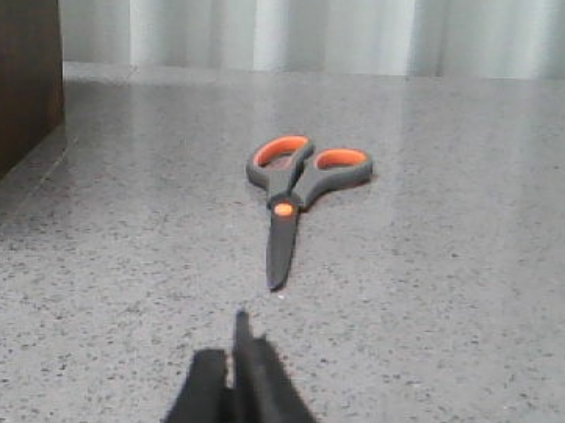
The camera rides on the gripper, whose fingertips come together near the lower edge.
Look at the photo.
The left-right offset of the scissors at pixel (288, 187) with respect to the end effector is 33 mm to the right.
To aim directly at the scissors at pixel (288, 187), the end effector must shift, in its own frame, down.
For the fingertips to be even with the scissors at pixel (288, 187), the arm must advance 328 mm.
